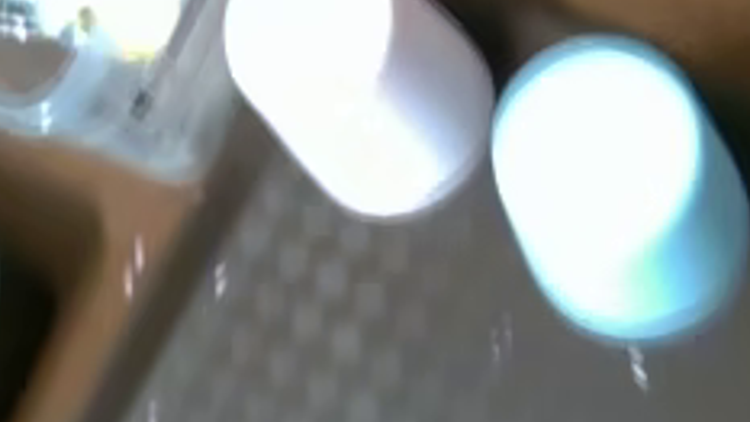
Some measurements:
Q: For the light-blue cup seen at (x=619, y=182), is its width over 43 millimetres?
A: yes
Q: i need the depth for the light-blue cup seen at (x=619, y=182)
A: 27.5 centimetres
